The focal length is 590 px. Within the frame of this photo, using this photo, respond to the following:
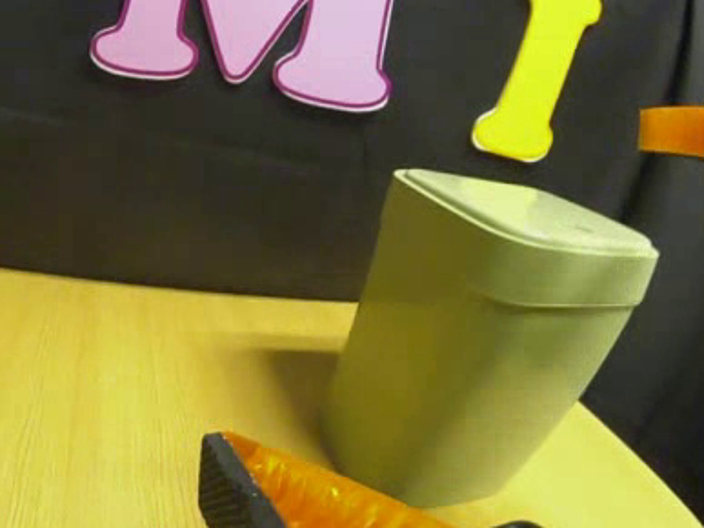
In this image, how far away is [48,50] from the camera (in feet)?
1.690

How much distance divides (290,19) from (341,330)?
46.6 cm

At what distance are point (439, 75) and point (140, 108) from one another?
1.252ft

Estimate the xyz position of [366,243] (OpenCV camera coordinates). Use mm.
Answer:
(20, -31, 805)

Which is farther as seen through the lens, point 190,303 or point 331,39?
point 190,303

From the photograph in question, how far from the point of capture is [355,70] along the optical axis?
2.198 feet

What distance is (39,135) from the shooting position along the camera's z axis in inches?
22.07

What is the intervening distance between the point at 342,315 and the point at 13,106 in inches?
22.28

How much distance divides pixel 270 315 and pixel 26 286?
1.096 ft

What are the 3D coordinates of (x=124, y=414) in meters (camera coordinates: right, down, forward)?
(-0.199, 0.164, 0.503)

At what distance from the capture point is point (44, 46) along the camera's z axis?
511 mm

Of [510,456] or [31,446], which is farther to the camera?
[510,456]

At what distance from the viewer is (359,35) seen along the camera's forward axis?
652mm

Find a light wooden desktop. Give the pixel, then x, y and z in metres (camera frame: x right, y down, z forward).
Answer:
(22, 425), at (-0.265, 0.169, 0.429)

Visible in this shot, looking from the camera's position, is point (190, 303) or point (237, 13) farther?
point (190, 303)

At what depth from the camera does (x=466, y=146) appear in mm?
781

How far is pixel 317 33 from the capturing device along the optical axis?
63.1 centimetres

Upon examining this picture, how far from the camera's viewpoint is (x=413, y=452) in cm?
46.7
